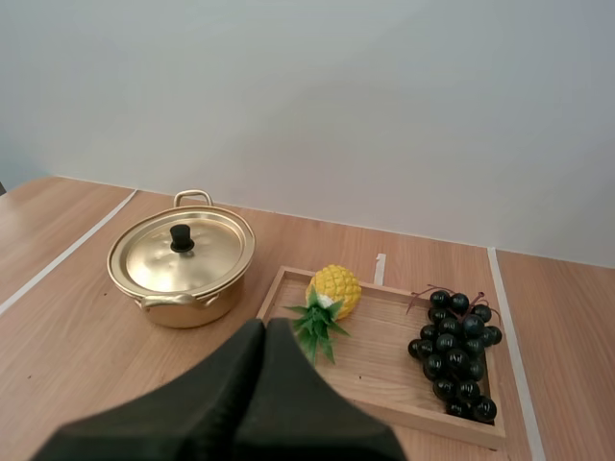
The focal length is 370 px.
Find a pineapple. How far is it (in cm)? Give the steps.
Pixel: (332, 291)
Edges: (314, 275), (357, 304)
Apparent size = sqrt((357 - 314)^2 + (304 - 275)^2) = 52 px
True size: about 5.8 cm
Distance from the camera = focal length * true size / apparent size = 370 * 5.8 / 52 = 41.3 cm
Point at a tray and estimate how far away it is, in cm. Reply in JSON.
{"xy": [375, 379], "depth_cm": 38.7}
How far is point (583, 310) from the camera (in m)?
0.48
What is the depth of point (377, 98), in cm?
48.1
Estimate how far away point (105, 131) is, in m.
0.62
